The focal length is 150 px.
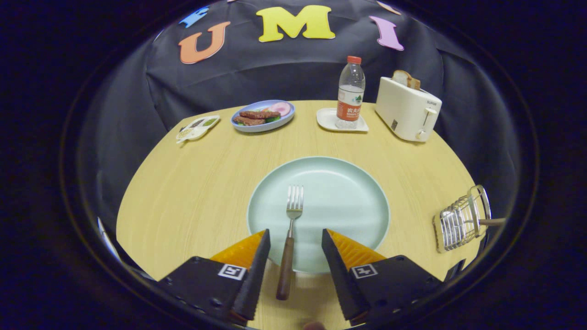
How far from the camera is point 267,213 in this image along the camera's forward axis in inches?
8.28

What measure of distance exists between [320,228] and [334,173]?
11.6 cm

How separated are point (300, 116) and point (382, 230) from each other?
0.439 metres

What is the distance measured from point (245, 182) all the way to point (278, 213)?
0.335 feet

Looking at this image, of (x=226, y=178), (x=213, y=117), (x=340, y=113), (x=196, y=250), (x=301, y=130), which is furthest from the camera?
(x=213, y=117)

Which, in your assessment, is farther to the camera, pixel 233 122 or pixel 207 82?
pixel 207 82

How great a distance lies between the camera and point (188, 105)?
59.8cm

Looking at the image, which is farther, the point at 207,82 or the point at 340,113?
the point at 207,82

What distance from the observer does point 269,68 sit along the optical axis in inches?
20.52

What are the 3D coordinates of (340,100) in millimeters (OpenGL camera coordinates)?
(107, 195, -319)

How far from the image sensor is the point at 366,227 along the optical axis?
0.183m

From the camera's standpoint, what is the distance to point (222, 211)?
0.724 feet

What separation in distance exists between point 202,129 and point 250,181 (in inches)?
13.85

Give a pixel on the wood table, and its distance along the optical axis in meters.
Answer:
(192, 192), 0.251 meters

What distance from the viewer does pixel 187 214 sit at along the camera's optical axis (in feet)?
0.693

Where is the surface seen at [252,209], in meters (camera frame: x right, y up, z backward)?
(-0.065, -0.068, -0.200)

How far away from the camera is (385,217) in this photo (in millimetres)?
177

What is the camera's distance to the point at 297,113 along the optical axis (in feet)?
1.584
